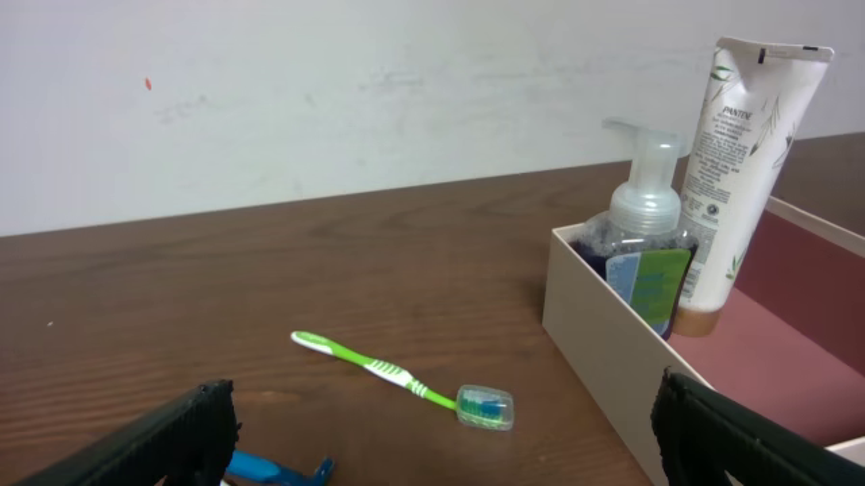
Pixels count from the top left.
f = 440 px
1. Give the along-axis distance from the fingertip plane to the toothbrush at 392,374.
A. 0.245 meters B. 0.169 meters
B.
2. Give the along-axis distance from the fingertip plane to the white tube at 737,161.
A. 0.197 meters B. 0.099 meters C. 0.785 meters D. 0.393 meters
A.
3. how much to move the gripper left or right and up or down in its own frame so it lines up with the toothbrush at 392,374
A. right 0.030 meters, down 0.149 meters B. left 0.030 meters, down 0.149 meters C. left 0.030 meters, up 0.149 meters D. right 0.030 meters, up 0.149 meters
B.
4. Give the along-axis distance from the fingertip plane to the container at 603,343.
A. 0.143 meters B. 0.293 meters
A.
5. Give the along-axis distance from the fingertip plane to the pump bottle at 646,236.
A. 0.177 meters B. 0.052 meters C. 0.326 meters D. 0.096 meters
A.
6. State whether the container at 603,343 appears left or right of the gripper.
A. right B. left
A.
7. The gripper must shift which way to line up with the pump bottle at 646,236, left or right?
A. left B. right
B.
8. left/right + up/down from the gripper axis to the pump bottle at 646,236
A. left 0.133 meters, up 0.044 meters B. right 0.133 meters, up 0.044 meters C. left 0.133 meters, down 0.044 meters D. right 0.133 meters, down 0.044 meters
D.
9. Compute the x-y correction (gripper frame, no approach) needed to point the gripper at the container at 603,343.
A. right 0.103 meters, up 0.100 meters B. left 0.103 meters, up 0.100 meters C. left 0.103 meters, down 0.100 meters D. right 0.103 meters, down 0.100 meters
D.
